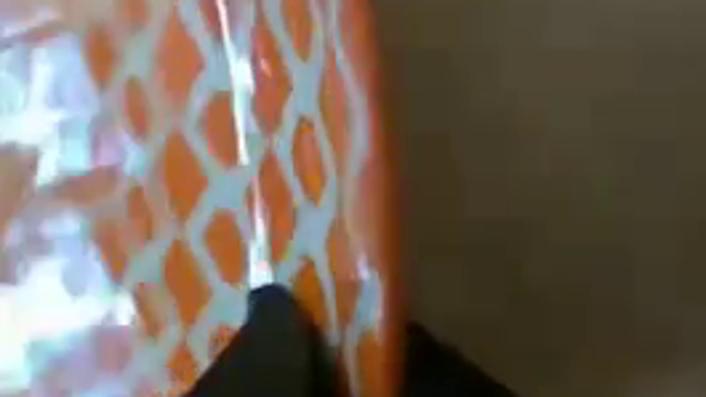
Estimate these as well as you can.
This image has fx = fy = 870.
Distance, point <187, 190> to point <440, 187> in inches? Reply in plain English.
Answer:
The straight-line distance between point <187, 190> and point <440, 187> is 1.8 in.
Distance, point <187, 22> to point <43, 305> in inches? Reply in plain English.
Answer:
The straight-line distance between point <187, 22> and point <43, 305> is 3.1 in.
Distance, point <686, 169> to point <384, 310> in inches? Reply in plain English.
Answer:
The straight-line distance between point <686, 169> and point <384, 310> is 2.0 in.
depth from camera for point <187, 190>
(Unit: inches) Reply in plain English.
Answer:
The depth of point <187, 190> is 5.9 in.
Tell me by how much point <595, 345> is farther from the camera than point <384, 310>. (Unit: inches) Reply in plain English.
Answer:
Subtracting the depth of point <384, 310> from that of point <595, 345> gives 1.6 in.
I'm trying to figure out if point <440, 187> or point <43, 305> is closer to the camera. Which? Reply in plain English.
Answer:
When point <440, 187> and point <43, 305> are compared by distance to the camera, the closer is point <440, 187>.
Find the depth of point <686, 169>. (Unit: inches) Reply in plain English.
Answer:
The depth at point <686, 169> is 4.4 in.
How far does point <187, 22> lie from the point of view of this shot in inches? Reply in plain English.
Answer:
The distance between the camera and point <187, 22> comes out to 5.7 in.
